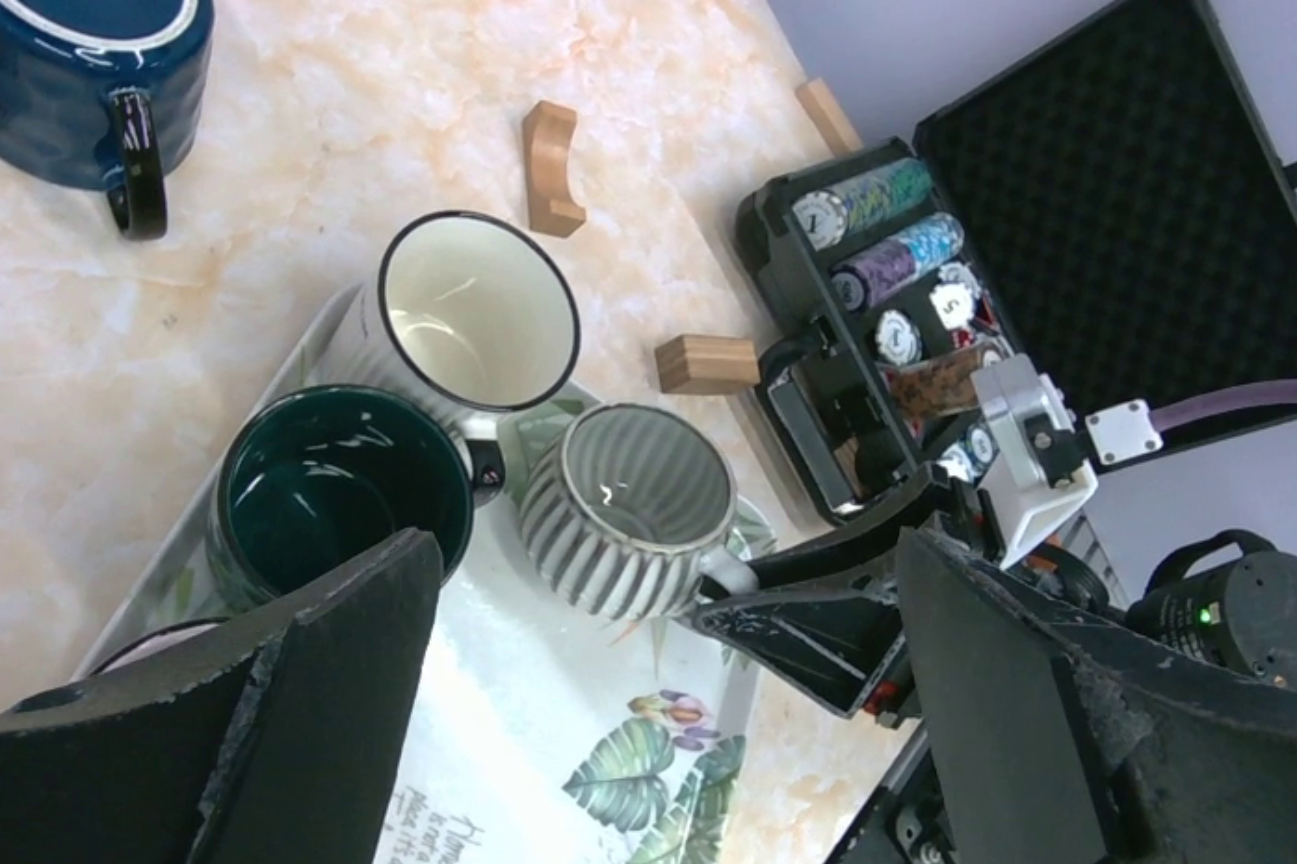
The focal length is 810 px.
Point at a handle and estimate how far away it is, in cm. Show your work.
Position in the image: (134, 199)
Endpoints: (123, 92), (142, 241)
Size in the image = √((142 − 123)² + (241 − 92)²) = 150 px
Actual size ≈ 6.0 cm
Depth = focal length × actual size / size in the image = 810 × 6.0 / 150 = 32.4 cm
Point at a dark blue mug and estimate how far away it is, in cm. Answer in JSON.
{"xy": [58, 65], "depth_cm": 27.8}
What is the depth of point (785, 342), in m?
0.533
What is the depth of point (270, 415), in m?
0.280
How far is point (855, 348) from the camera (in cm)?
53.9
